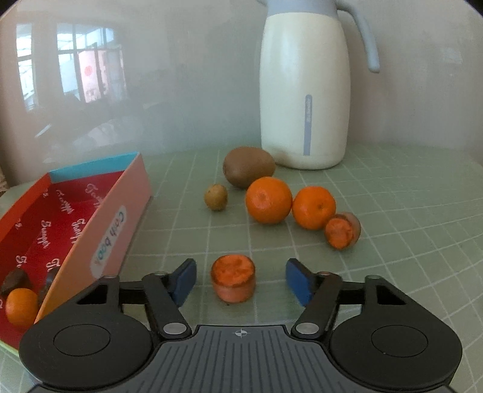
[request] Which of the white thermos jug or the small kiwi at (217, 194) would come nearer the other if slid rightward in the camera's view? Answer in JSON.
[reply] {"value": "the small kiwi"}
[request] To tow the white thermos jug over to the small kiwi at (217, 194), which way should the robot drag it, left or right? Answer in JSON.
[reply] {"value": "left"}
